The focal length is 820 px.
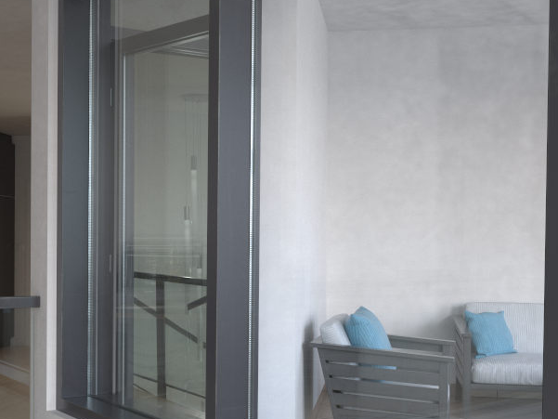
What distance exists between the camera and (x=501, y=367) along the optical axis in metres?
1.86

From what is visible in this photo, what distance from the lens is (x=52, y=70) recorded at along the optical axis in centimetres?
361

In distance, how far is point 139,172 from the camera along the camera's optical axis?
3262 mm

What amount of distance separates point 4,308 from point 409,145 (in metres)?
2.18

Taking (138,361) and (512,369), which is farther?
(138,361)

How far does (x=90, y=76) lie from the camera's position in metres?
3.65

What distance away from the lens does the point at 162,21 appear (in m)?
3.15

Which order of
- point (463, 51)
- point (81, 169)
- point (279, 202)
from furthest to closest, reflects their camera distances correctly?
1. point (81, 169)
2. point (279, 202)
3. point (463, 51)

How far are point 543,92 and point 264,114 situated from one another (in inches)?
39.8

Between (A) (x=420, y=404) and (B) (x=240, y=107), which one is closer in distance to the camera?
(A) (x=420, y=404)

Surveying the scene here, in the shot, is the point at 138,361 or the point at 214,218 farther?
the point at 138,361

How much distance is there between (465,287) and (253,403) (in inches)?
37.2

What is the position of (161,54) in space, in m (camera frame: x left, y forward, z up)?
(0.45, 3.15, 0.59)

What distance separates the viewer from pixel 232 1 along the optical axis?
8.65 feet

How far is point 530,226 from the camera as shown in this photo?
5.97 ft

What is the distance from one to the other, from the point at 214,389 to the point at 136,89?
134 centimetres

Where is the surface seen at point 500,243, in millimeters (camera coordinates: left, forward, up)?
(-500, 1881, -79)

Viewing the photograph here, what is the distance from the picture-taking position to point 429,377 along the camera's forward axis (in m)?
2.03

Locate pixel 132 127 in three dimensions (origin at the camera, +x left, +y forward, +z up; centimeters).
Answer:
(59, 332, 33)

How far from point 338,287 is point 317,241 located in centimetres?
16

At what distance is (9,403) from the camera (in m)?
3.54

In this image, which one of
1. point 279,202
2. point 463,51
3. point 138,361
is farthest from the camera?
point 138,361

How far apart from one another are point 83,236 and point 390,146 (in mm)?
1868
